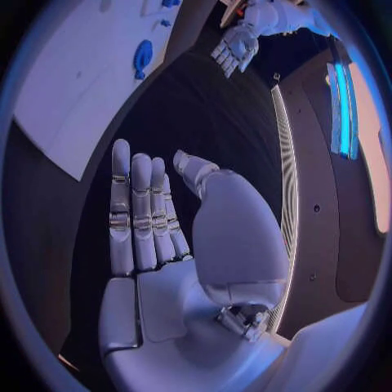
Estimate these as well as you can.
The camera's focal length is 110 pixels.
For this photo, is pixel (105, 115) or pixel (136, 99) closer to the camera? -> pixel (105, 115)
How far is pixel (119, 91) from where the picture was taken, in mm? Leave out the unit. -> 170
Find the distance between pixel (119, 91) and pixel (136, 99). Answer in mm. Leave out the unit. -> 132
